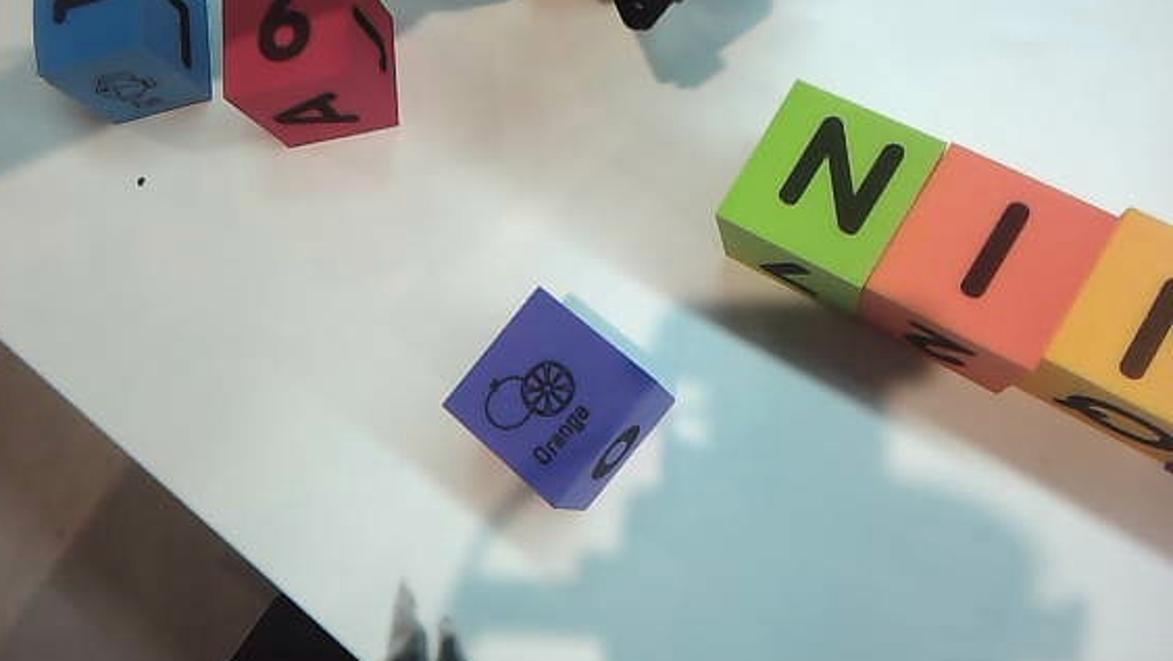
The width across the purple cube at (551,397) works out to 6.2 cm.
